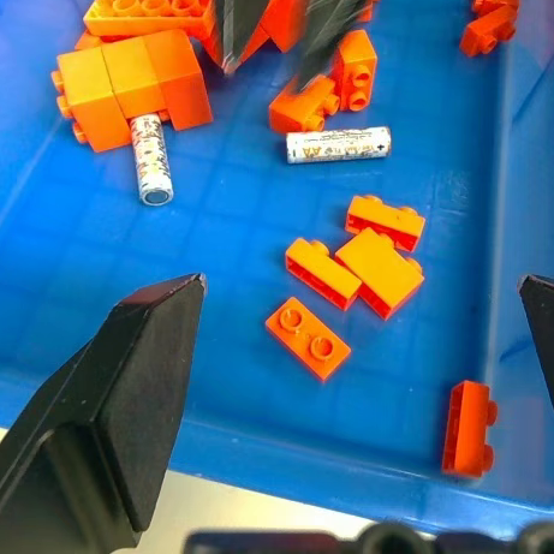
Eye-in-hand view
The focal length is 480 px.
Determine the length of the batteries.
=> 45 mm.
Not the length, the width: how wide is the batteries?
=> 13 mm.
